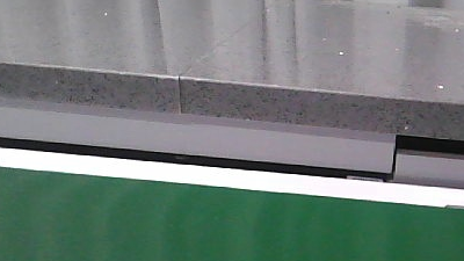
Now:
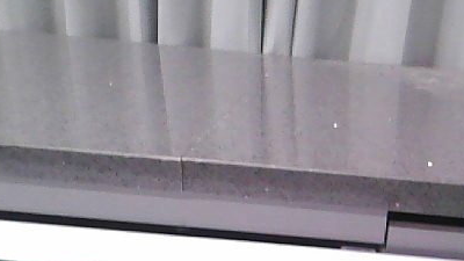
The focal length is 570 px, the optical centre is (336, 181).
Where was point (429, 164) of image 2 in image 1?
[440, 87]
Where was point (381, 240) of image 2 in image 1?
[388, 170]
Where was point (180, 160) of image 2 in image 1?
[178, 79]
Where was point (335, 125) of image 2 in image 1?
[341, 53]
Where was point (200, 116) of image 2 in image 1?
[198, 43]
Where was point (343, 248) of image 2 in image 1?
[349, 178]
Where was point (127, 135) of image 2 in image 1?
[122, 56]
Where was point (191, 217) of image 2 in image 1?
[191, 143]
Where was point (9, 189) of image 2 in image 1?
[0, 112]
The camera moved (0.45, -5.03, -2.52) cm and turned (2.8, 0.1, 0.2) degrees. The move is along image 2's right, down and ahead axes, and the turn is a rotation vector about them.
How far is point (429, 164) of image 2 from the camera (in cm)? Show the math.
In image 1: (440, 87)
Lens distortion: small
Without the rotation = (440, 87) rotated by (-2.8, -0.1, -0.2) degrees = (438, 115)
Parallax in y = 115 − 164 = -49 px
Pixels from centre = 115 − 181 = -66 px
Depth = (focal length × move down − pixels from centre × move ahead) ÷ parallax = (570 × (-5.03) − (-66) × (-2.52)) ÷ (-49) = (-2867.1 − 166.32) ÷ (-49) = -3033.42 ÷ (-49) = 61.9 cm
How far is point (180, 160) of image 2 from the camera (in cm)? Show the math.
In image 1: (178, 79)
Lens distortion: small
Without the rotation = (178, 79) rotated by (-2.8, -0.1, -0.2) degrees = (178, 108)
Parallax in y = 108 − 160 = -52 px
Pixels from centre = 108 − 181 = -73 px
Depth = (focal length × move down − pixels from centre × move ahead) ÷ parallax = (570 × (-5.03) − (-73) × (-2.52)) ÷ (-52) = (-2867.1 − 183.96) ÷ (-52) = -3051.06 ÷ (-52) = 58.7 cm
